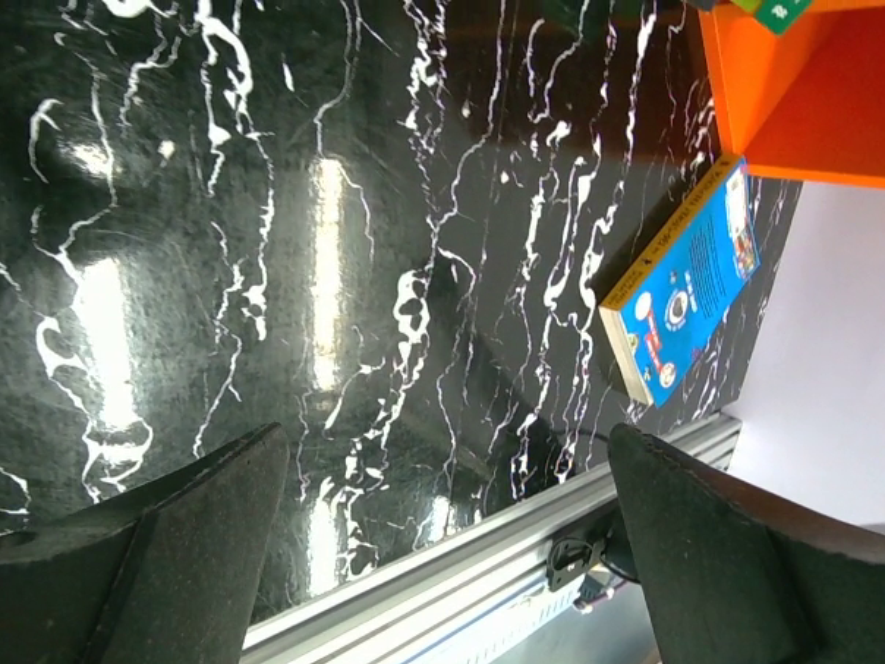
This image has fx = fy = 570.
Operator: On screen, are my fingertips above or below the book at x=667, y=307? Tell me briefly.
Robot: The fingertips appear below the book at x=667, y=307 in the image.
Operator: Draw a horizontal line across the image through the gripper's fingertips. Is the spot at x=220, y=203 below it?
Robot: No.
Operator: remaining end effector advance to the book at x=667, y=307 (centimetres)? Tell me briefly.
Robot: Approx. 26.9 centimeters.
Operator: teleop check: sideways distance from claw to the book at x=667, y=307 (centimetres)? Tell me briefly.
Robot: Best guess: 17.9 centimeters to the right.
